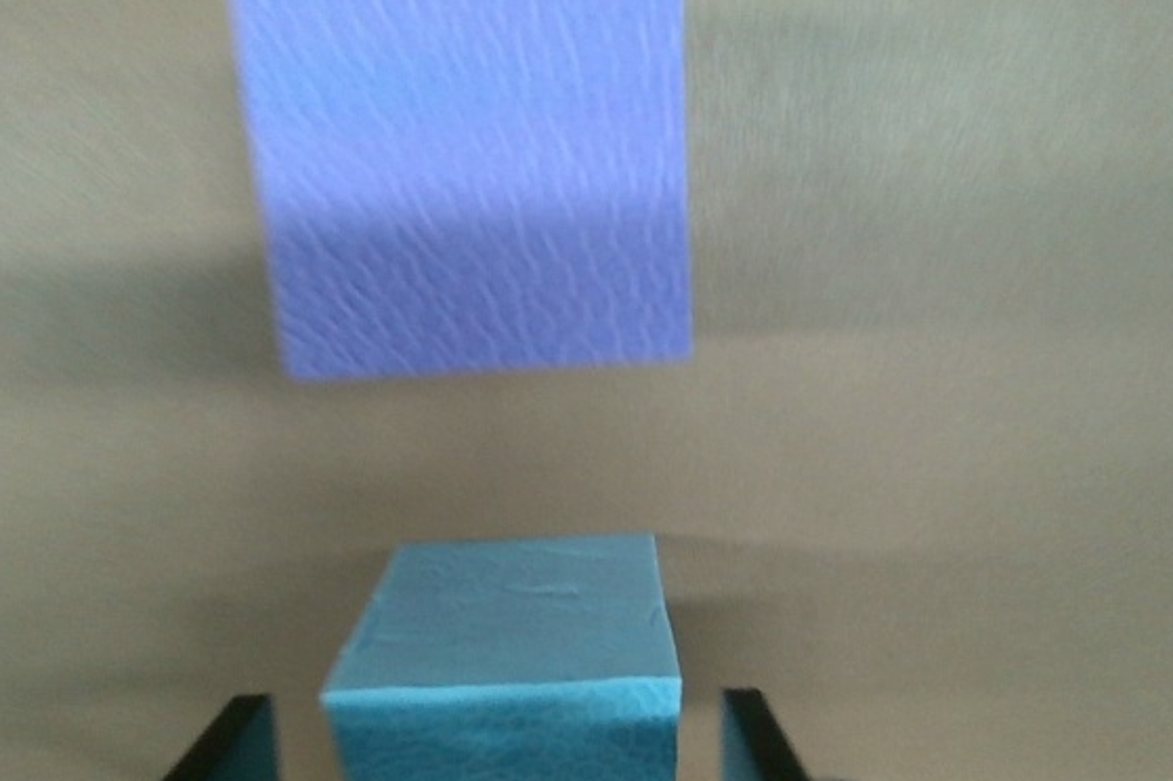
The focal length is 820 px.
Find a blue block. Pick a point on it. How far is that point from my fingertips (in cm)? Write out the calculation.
Where the fingertips would meet: pixel (501, 725), depth ≈ 16.4 cm
Blue block: pixel (500, 698), depth ≈ 12.5 cm
Forward = object depth - fingertip depth = 12.5 - 16.4 = -3.9 cm
Right of the fingertips ≈ 0.2 cm
Down from the fingertips ≈ -1.8 cm
Total distance = sqrt(forward^2 + right^2 + down^2) = sqrt((-3.9)^2 + 0.2^2 + (-1.8)^2) = 4.3 cm
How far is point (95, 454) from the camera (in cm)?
18.3
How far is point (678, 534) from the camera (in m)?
0.18
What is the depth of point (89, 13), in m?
0.16
